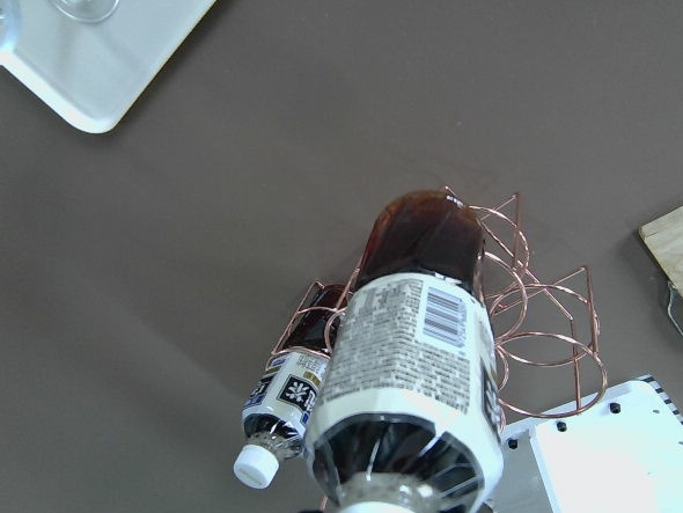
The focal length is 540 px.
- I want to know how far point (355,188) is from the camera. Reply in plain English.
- The range from the camera to point (355,188) is 47.4 cm.
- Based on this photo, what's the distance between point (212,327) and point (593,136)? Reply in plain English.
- The estimated distance from point (593,136) to point (212,327) is 42.7 cm.
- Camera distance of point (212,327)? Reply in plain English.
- Measured from the camera, point (212,327) is 60.6 cm away.
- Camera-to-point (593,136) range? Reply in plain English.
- Looking through the camera, point (593,136) is about 41.5 cm away.
